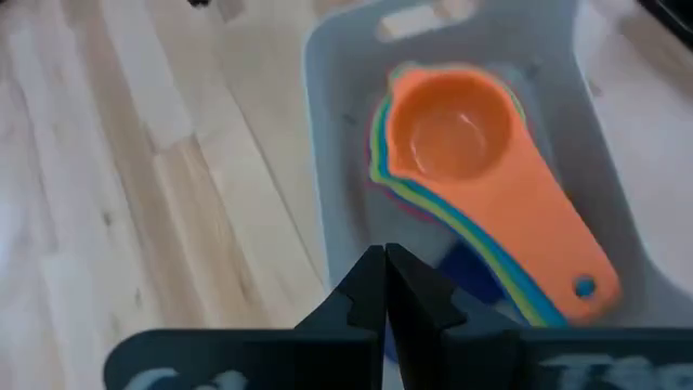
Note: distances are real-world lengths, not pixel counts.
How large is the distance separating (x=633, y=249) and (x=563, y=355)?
0.211 meters

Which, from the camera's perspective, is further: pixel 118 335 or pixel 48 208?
pixel 48 208

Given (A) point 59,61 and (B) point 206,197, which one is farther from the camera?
(A) point 59,61

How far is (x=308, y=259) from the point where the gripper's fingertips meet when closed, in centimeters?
13.7

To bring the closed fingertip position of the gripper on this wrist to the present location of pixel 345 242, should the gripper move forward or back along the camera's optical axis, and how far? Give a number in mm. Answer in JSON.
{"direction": "forward", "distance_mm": 122}

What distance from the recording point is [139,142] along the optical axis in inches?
11.67

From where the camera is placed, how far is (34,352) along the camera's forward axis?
27.6 cm

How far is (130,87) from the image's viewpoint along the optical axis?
12.31 inches

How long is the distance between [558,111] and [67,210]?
0.389 m

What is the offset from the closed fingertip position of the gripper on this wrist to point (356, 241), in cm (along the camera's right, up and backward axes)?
(-0.5, -0.9, -12.3)

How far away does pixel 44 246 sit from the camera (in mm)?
296

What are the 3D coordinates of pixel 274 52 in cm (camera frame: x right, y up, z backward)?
(-6.1, 11.8, -28.3)

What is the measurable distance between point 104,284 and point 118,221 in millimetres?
50

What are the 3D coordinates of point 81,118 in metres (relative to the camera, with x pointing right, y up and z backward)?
(-0.246, 0.073, -0.319)

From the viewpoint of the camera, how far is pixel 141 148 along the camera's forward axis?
11.59 inches

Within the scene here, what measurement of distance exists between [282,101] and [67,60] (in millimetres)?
242

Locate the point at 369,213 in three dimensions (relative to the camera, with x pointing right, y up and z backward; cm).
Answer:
(1.3, -1.1, -23.6)

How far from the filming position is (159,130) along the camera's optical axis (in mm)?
294

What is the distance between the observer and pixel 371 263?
8.9 centimetres

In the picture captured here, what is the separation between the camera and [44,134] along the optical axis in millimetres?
325

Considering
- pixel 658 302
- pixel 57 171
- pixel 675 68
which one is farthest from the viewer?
pixel 57 171

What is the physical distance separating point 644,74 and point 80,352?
0.438m

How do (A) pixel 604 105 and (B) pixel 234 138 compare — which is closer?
(A) pixel 604 105

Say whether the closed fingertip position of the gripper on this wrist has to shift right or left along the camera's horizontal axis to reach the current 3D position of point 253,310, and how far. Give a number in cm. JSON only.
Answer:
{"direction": "left", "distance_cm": 7.6}

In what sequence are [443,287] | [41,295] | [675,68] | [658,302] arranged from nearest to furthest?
[443,287]
[658,302]
[675,68]
[41,295]

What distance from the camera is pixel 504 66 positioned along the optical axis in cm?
23.7

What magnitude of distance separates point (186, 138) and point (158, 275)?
0.111 m
